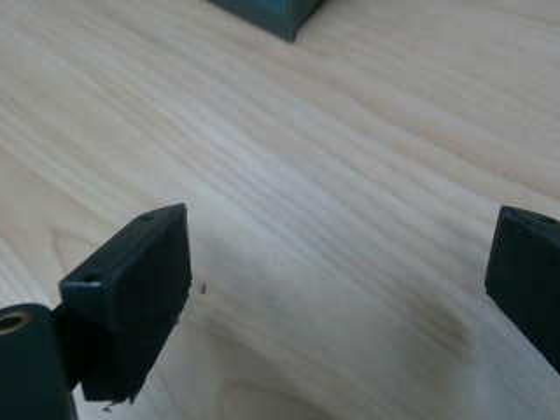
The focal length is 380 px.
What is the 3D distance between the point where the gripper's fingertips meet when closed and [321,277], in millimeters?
13

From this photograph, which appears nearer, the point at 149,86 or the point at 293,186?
the point at 293,186

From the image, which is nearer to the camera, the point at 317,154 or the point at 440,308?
the point at 440,308

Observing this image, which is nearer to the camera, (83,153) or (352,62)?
(83,153)

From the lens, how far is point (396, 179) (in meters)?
0.133

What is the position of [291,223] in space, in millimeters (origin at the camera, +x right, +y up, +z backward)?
(4, -4, -126)

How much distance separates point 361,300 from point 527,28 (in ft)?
0.535

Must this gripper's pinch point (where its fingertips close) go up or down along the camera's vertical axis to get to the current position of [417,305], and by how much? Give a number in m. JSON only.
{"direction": "down", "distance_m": 0.020}

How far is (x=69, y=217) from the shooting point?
13.1cm

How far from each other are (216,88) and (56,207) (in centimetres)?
7.6

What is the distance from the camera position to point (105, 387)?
2.60 inches

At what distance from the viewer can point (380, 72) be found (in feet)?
0.536

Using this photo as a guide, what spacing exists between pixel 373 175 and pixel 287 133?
0.121ft

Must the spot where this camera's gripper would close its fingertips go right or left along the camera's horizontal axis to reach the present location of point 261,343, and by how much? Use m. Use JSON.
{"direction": "left", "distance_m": 0.020}

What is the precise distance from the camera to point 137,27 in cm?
18.7

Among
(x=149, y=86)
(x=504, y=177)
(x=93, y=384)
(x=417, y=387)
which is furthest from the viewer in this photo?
(x=149, y=86)

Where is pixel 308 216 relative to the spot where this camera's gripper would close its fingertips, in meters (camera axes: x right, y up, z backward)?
(-0.005, 0.006, -0.015)

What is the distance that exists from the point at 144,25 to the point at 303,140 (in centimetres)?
10.7

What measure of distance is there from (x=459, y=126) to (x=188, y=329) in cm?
12.3

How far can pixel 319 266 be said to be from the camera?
11.7 cm

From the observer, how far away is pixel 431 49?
17.1 centimetres

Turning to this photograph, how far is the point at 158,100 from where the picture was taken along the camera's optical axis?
159 mm

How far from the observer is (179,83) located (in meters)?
0.164

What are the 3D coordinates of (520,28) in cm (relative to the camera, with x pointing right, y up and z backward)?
(11.7, 8.8, -17.7)

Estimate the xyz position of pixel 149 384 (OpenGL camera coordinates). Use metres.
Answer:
(-0.035, -0.047, -0.103)

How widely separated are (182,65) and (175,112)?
2.9cm

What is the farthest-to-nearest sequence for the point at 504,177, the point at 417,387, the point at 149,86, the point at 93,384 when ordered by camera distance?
the point at 149,86 → the point at 504,177 → the point at 417,387 → the point at 93,384
